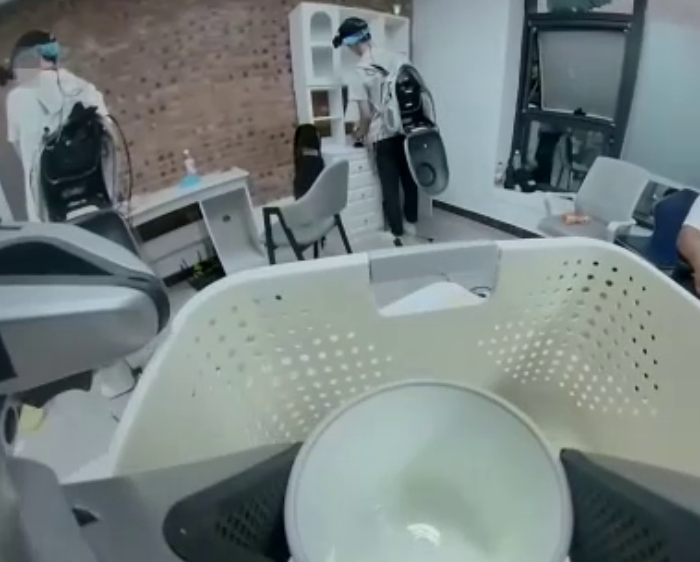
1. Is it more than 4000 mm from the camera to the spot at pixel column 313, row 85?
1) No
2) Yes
1
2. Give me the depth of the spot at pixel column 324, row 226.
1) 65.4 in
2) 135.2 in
1
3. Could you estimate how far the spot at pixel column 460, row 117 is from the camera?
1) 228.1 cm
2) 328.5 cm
1
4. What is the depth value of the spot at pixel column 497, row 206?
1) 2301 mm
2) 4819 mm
1
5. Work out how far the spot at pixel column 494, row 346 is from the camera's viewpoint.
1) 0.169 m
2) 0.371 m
1
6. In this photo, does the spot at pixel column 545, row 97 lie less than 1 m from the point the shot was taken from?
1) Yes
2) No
2
